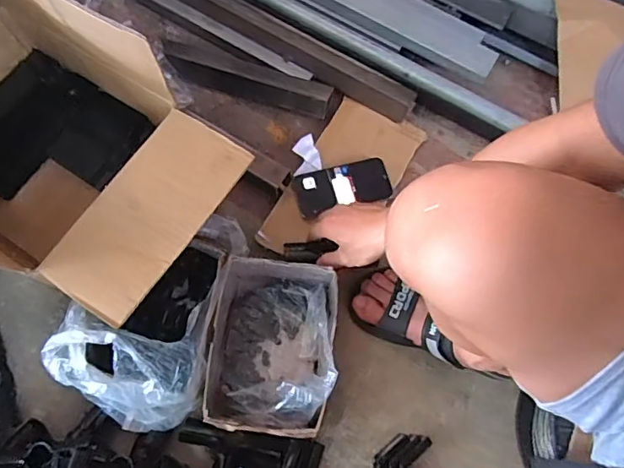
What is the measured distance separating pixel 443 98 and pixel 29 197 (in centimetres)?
64.8

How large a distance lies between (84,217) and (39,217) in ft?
0.63

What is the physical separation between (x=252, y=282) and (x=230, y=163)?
0.19 m

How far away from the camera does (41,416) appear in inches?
26.47

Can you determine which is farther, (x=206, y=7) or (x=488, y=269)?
(x=206, y=7)

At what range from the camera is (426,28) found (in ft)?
2.59

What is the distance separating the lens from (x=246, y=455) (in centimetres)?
63.7

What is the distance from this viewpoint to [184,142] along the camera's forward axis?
0.64 metres

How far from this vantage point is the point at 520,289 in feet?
1.02

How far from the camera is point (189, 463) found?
638 millimetres

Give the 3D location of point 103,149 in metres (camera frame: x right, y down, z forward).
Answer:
(-0.320, -0.129, 0.773)

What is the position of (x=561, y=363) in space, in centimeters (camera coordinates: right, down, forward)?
(17.9, 9.3, 37.4)

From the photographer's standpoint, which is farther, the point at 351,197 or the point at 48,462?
the point at 351,197

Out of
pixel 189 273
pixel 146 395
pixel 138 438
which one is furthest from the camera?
pixel 189 273

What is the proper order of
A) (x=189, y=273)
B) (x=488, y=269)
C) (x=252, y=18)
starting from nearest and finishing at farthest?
(x=488, y=269) < (x=189, y=273) < (x=252, y=18)

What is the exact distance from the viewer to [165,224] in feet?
1.96

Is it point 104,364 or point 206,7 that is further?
point 206,7

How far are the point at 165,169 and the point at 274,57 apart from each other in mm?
314

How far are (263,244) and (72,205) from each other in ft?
0.95

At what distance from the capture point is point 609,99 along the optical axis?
0.34 m

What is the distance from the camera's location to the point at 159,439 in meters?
0.64

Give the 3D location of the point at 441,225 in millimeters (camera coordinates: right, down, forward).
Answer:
(80, -5, 320)

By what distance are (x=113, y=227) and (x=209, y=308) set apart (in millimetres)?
150
